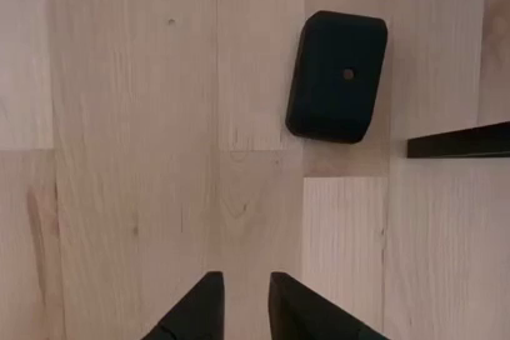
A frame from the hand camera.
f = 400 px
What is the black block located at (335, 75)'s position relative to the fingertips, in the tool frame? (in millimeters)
right by 52, up by 52 and forward by 114

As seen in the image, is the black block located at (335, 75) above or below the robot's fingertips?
above

